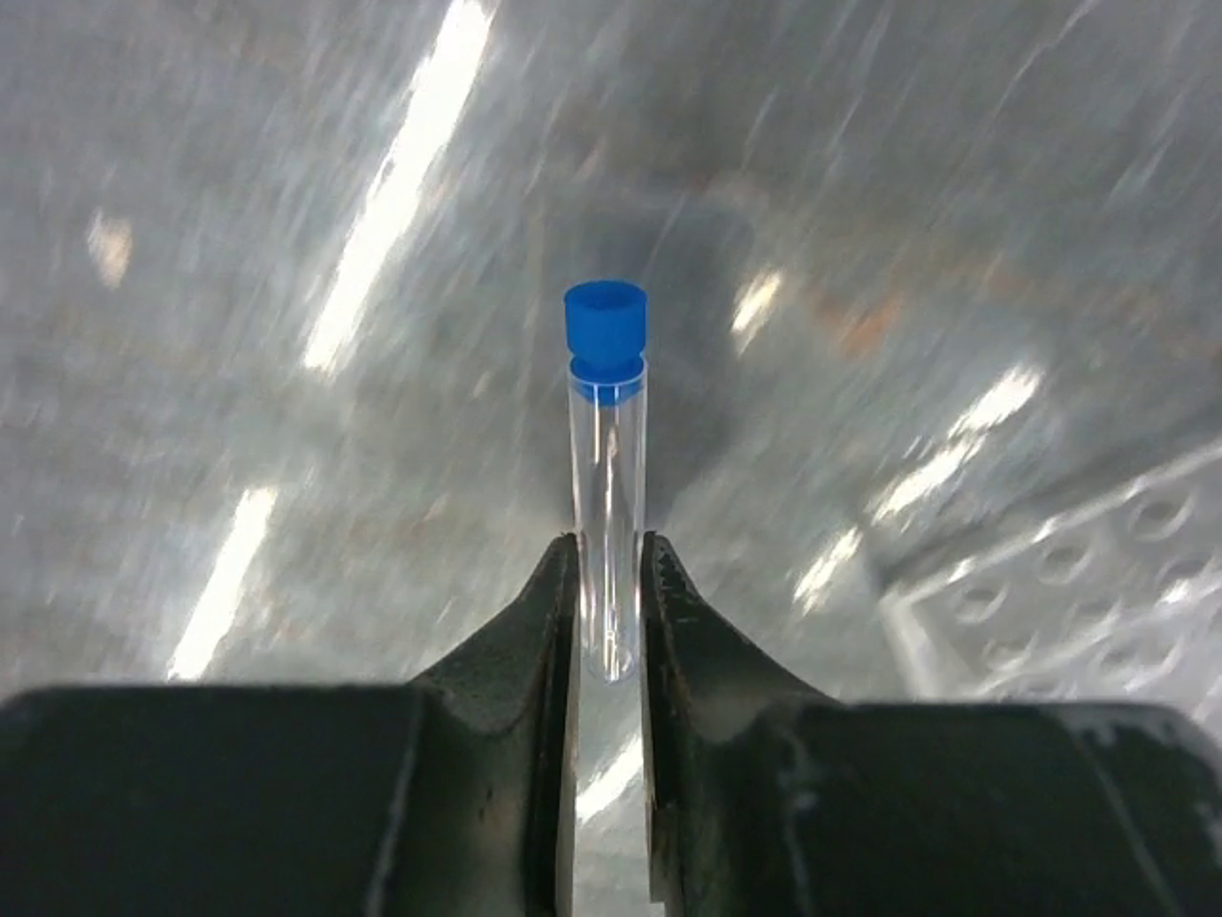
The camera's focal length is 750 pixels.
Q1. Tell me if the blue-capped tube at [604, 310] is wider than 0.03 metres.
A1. no

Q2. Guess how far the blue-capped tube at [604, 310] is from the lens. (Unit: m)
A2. 0.112

